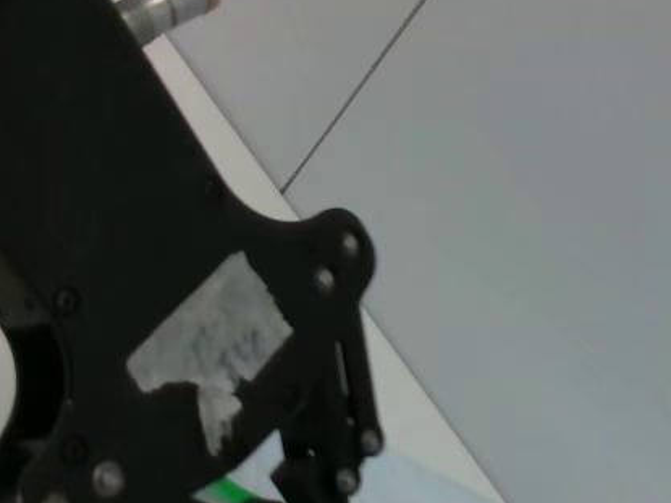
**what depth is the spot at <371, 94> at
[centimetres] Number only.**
60.7

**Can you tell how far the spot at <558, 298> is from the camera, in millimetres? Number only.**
506

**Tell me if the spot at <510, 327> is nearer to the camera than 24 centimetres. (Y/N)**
N

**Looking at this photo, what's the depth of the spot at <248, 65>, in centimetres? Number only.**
68.2

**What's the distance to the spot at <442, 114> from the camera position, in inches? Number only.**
22.4

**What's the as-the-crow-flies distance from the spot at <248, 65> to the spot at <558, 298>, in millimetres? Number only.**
291

